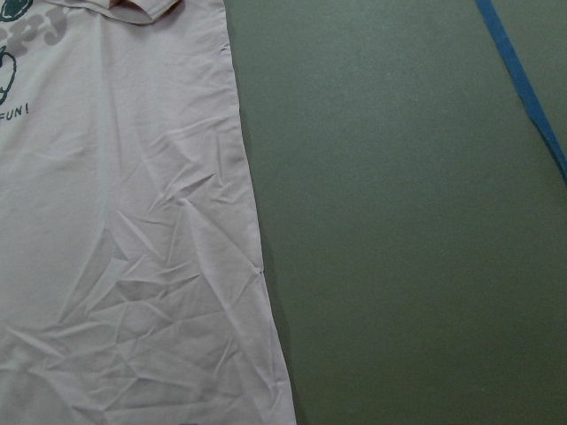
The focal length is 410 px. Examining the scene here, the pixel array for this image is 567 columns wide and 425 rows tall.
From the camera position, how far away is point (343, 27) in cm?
31.0

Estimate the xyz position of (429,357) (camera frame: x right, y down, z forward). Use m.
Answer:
(0.084, 0.085, 0.239)

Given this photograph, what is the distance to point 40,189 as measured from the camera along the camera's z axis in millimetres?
325

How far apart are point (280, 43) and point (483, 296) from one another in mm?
230

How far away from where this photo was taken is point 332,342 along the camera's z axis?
0.25 m

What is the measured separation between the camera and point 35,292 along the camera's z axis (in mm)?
301

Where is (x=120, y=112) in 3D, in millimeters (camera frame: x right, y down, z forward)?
(-132, -79, 329)

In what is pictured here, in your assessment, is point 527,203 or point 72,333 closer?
point 527,203

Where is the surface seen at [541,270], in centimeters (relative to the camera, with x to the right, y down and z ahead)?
(15.0, 3.5, 23.9)

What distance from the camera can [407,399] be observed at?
0.23 metres

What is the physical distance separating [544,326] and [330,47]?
0.23 m

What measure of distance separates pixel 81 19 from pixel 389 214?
0.32 m

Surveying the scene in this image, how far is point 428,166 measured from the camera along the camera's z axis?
0.27 metres

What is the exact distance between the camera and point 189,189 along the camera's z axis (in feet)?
0.98

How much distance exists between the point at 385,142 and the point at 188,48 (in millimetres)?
179

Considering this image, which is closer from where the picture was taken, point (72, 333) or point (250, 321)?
point (250, 321)

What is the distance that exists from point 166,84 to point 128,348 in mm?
201

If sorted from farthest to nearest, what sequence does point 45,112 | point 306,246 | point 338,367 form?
point 45,112 → point 306,246 → point 338,367

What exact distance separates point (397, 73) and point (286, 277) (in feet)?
0.54

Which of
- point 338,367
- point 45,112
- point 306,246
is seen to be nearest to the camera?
point 338,367

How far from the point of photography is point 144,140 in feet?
1.04

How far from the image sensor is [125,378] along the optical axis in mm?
272
